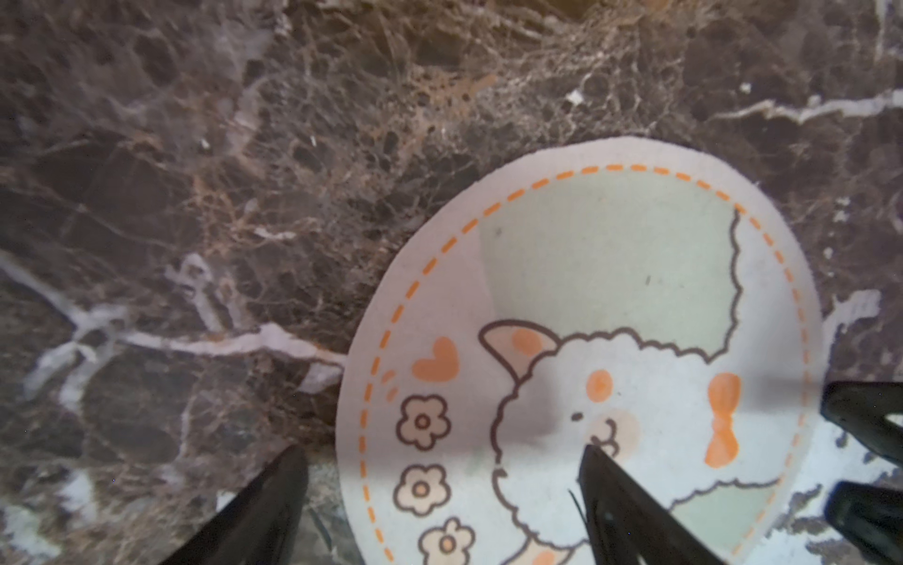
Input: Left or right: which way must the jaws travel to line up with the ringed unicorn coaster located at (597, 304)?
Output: The answer is right.
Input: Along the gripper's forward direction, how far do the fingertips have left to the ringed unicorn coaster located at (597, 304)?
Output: Approx. 0.9 in.
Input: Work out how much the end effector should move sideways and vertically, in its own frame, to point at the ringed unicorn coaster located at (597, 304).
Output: Go 1.9 in right and 1.5 in up.
